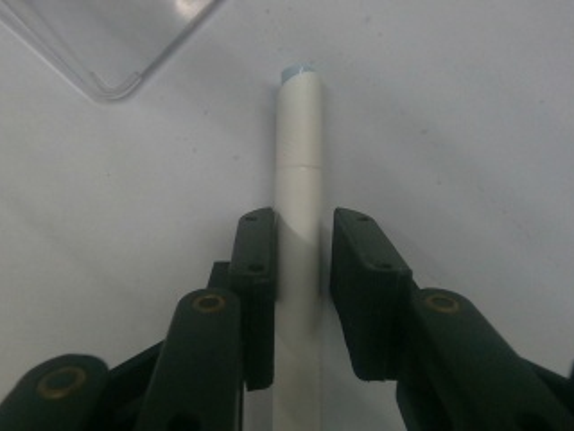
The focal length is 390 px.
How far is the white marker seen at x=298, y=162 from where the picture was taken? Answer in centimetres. 9.7 cm
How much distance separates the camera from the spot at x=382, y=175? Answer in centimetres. 11.9 cm
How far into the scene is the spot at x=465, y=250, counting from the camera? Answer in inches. 4.8 in
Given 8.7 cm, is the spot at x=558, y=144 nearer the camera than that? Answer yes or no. no
